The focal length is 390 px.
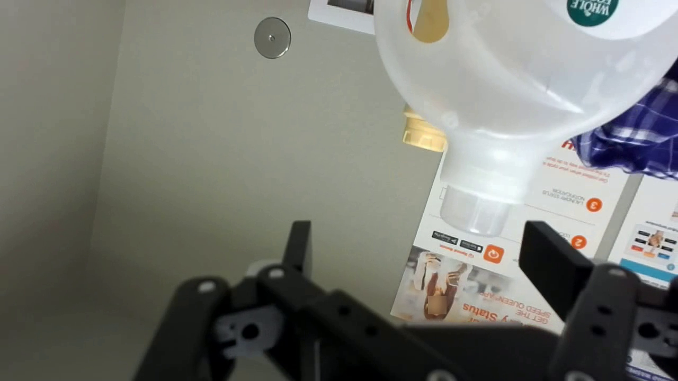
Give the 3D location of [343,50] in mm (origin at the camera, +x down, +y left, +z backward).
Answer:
(-367, -4, -1004)

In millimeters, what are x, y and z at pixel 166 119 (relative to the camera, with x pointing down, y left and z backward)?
(-205, 500, -1108)

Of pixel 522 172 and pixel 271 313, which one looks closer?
pixel 271 313

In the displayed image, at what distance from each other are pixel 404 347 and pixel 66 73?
1171 mm

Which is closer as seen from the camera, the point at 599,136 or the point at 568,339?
the point at 568,339

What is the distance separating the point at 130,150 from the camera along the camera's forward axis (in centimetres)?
113.8

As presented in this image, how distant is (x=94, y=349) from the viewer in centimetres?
105.1

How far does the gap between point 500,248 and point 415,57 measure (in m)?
0.897

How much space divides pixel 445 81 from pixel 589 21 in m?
0.077

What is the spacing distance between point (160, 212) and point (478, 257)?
92.1 cm

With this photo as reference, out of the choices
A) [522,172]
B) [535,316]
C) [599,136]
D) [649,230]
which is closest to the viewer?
[522,172]

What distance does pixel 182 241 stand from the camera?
116.1 centimetres

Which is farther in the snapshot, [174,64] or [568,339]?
[174,64]

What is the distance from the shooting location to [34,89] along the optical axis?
89.6cm

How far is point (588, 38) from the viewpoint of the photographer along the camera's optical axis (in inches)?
8.08

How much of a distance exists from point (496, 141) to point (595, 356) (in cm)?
17.7

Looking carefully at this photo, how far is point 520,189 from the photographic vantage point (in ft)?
0.834

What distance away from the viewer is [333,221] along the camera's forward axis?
42.68 inches

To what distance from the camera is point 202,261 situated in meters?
1.162

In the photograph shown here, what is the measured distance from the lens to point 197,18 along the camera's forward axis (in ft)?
3.432

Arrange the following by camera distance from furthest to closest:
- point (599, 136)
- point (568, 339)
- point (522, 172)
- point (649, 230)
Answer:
point (649, 230) > point (599, 136) > point (522, 172) > point (568, 339)

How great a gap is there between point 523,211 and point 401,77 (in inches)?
33.33

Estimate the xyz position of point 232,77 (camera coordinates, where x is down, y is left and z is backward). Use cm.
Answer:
(-31.2, 29.9, -106.1)
